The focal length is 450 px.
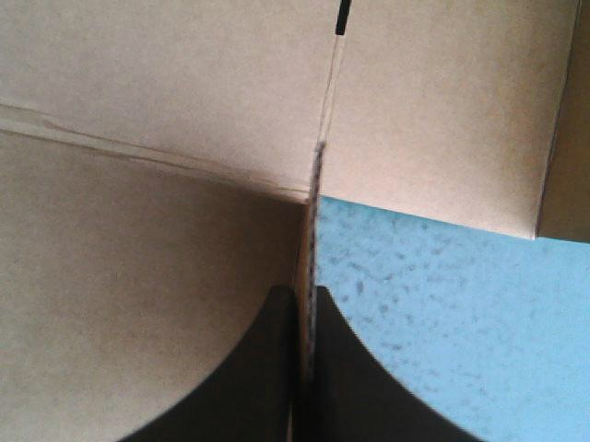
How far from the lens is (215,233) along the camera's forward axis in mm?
171

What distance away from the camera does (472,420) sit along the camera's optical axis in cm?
22.2

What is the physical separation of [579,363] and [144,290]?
0.753 feet

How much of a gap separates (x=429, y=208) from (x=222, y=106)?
10.2cm

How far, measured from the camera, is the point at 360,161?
0.192 meters

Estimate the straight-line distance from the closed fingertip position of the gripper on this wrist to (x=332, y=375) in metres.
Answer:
0.044

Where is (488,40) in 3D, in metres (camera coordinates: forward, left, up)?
(0.212, -0.090, 0.074)

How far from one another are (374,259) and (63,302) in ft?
0.397

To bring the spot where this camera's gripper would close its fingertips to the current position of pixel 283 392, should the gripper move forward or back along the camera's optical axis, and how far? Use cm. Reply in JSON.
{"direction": "back", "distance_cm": 4.8}

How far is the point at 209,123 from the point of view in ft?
0.549

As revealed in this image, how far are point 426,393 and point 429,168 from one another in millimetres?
103

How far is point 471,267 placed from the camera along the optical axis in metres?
0.216

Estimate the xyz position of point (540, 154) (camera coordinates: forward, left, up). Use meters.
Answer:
(0.226, -0.121, 0.023)

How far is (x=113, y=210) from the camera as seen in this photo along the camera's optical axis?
0.515 ft

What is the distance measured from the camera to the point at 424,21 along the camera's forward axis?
199mm

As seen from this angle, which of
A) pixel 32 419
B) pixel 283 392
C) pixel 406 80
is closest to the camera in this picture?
pixel 283 392

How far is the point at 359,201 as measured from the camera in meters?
0.193

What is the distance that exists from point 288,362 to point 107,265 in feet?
0.312

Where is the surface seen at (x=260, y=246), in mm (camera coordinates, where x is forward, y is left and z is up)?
(178, 13, -18)

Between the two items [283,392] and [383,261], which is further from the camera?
[383,261]

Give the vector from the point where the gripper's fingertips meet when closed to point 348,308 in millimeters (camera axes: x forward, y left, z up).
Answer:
(72, -22, -14)

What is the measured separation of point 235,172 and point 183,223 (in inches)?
1.05

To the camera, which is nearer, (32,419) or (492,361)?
(32,419)

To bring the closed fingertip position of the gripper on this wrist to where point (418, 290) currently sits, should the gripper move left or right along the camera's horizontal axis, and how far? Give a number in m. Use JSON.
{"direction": "right", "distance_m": 0.055}

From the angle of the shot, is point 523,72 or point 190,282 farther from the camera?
point 523,72

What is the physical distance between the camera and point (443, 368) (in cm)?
21.4

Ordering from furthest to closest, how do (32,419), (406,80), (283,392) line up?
(406,80) > (32,419) > (283,392)
